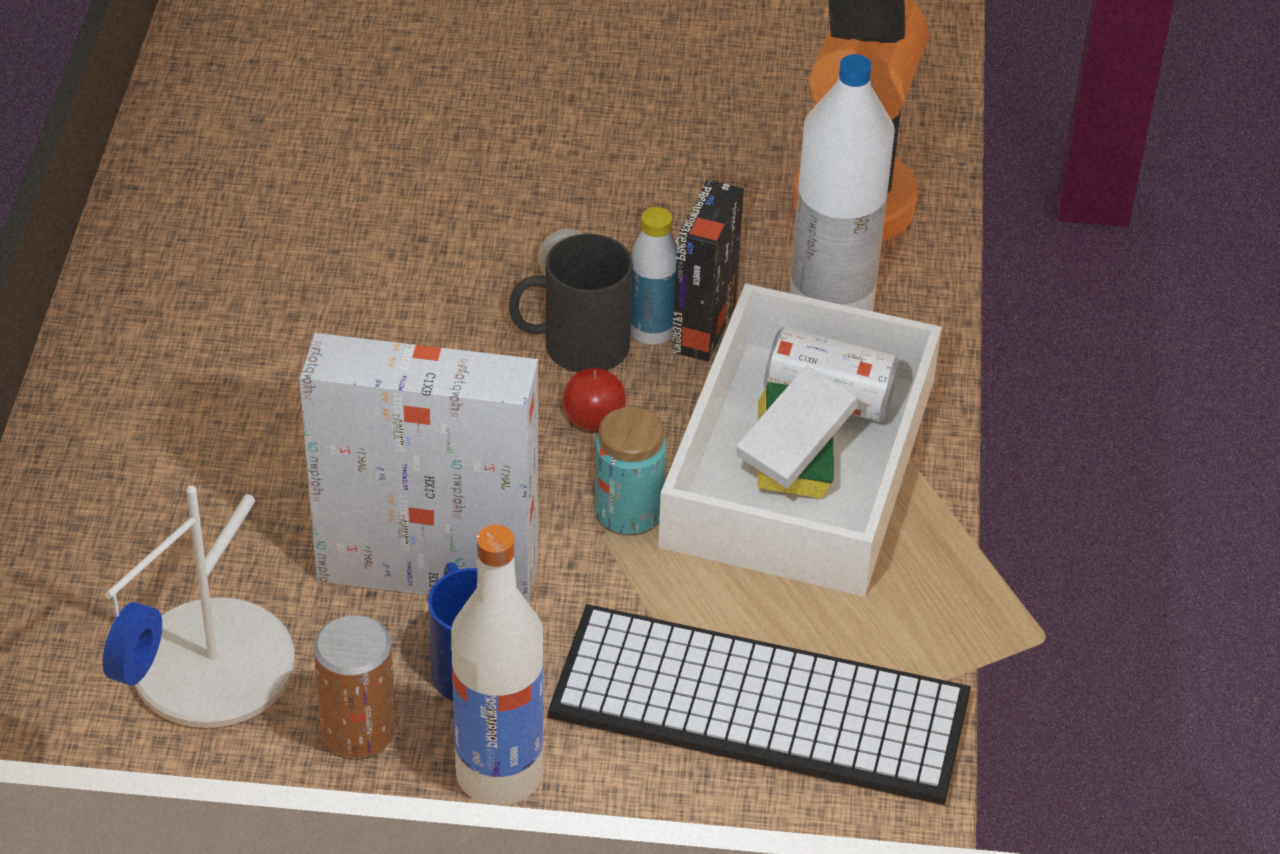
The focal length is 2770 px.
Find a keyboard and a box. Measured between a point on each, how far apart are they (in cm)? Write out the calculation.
Keyboard: at (762, 703), depth ≈ 246.2 cm
Box: at (707, 270), depth ≈ 270.3 cm
Offset in the image plane ≈ 40.0 cm
Depth offset = 270.3 − 246.2 = 24.1 cm
Straight-line distance = √(offset in the image plane² + depth offset²) = √(40.0² + 24.1²) = 46.7 cm
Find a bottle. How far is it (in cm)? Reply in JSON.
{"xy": [654, 278], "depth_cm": 274.2}
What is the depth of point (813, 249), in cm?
275.5
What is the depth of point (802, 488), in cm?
263.7
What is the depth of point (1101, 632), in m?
3.742
